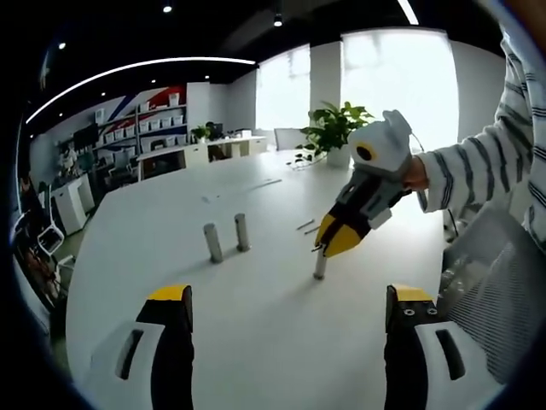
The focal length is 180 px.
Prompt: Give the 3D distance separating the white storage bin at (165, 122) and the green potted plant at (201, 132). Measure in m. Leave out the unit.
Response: 2.083

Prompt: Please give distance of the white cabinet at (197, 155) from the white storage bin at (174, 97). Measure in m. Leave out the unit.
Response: 2.871

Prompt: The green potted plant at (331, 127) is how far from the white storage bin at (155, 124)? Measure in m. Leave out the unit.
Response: 4.843

